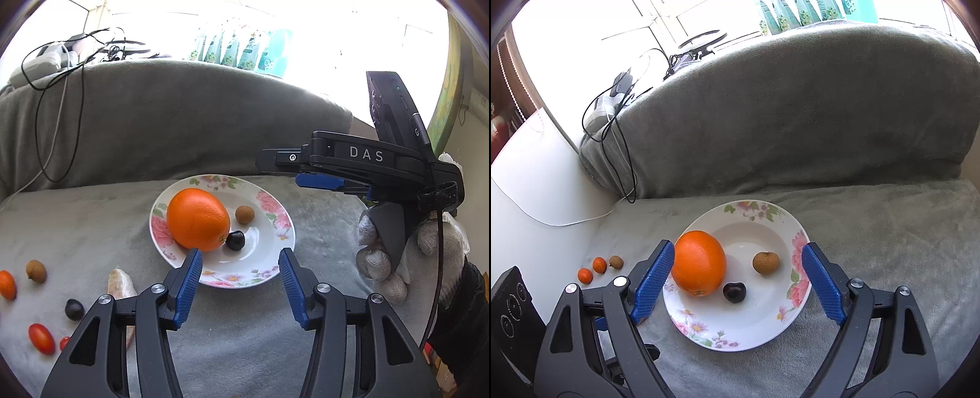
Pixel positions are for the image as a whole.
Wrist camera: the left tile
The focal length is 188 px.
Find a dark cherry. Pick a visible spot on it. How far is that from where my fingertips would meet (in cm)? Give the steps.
Where the fingertips would meet: pixel (240, 253), depth ≈ 13.1 cm
Dark cherry: pixel (236, 240), depth ≈ 21.9 cm
Forward = object depth − fingertip depth = 21.9 − 13.1 = 8.8 cm
Right of the fingertips ≈ -0.6 cm
Down from the fingertips ≈ 0.9 cm
Straight-line distance = √(forward² + right² + down²) = √(8.8² + (-0.6)² + 0.9²) = 8.9 cm
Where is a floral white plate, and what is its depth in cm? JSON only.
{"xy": [272, 254], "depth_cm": 21.5}
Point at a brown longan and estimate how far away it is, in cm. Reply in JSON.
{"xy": [244, 214], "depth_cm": 25.3}
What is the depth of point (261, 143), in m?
0.357
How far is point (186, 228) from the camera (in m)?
0.176
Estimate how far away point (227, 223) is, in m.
0.193
